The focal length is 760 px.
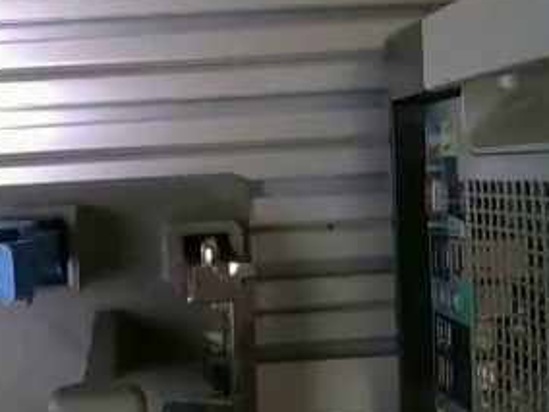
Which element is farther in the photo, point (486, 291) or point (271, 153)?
point (271, 153)

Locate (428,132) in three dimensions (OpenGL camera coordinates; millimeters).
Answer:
(67, 33, -358)

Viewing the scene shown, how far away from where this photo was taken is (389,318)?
1.259 ft

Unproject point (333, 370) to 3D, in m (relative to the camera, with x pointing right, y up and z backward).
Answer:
(0.028, -0.080, -0.379)

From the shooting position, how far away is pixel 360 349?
38.1cm

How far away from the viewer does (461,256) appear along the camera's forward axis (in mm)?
335

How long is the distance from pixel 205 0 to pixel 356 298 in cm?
16.0

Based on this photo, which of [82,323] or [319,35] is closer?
[82,323]

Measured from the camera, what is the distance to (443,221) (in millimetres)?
348

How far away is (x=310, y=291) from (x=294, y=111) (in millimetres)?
87

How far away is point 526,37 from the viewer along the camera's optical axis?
24.6cm

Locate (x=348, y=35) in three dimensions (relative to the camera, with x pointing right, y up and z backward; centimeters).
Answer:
(3.4, 8.1, -37.4)

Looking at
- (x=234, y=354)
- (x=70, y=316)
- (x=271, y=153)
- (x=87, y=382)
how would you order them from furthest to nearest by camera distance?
(x=271, y=153) → (x=70, y=316) → (x=234, y=354) → (x=87, y=382)

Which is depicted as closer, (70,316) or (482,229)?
(482,229)

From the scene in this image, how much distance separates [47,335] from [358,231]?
6.17 inches

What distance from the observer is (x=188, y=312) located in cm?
35.5

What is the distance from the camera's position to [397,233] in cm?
36.7

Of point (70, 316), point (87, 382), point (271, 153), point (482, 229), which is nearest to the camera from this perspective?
point (87, 382)

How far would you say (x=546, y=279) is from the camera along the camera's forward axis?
27.2cm

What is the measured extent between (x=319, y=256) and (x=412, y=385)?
74 millimetres

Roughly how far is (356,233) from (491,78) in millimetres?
107

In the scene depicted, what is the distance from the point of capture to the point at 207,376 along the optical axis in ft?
0.989

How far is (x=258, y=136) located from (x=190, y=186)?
40 mm
